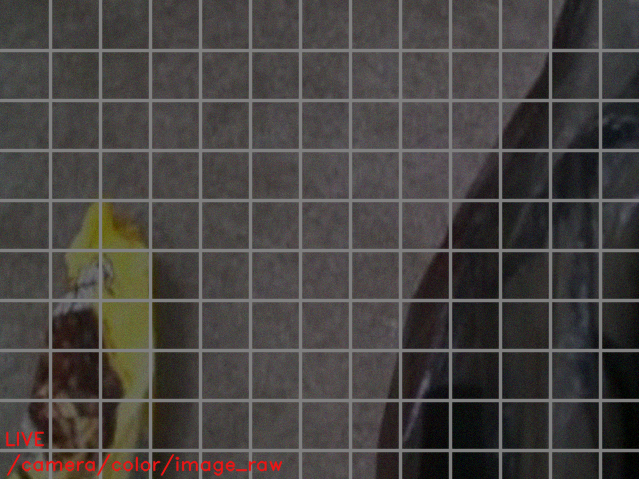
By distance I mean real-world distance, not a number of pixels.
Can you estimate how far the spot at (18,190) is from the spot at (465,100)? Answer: 287 mm.
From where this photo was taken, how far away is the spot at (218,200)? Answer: 474 mm.
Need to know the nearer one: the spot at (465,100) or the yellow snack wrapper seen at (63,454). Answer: The yellow snack wrapper seen at (63,454).
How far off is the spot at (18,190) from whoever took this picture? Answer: 487 mm.
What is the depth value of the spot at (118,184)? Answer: 485 mm.
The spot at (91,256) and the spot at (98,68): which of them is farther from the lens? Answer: The spot at (98,68).
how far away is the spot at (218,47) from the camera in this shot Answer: 538 mm.
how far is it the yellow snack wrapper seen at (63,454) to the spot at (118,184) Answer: 173 mm.
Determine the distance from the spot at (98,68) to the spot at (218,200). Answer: 124 mm.
